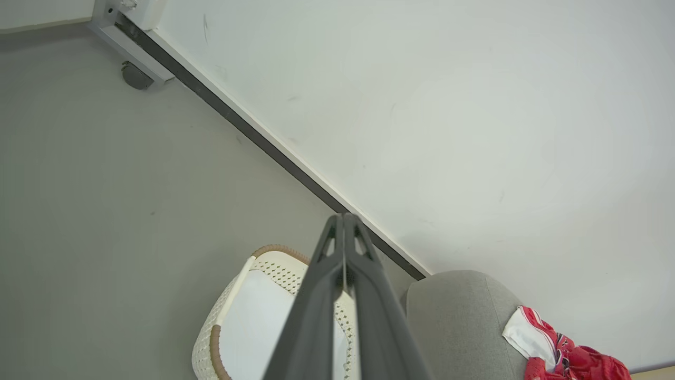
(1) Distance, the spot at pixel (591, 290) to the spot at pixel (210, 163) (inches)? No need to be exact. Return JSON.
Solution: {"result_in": 53}
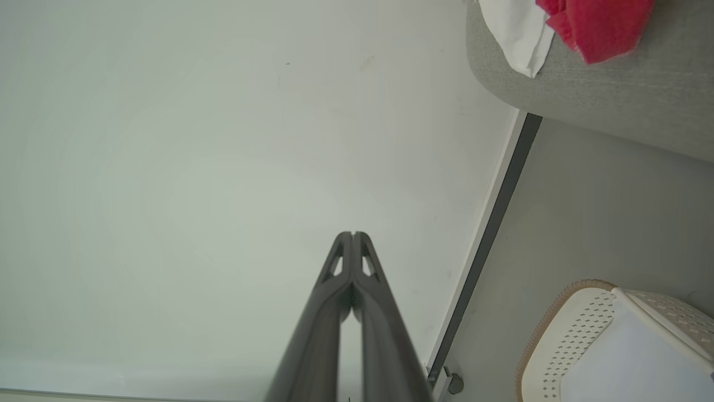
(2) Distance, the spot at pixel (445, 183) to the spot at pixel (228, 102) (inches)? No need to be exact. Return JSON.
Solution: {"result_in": 21}
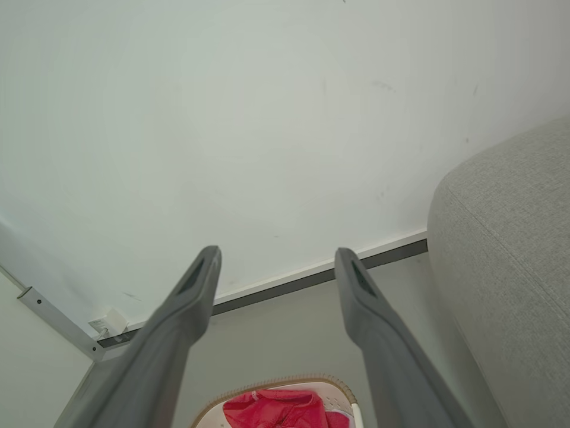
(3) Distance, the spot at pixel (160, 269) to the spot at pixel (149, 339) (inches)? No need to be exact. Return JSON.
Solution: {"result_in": 34}
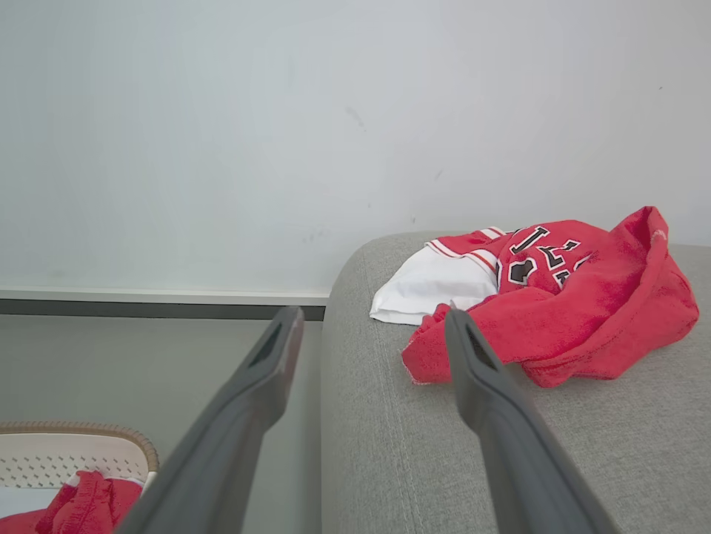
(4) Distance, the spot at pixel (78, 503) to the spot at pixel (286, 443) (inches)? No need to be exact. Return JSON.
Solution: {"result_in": 10}
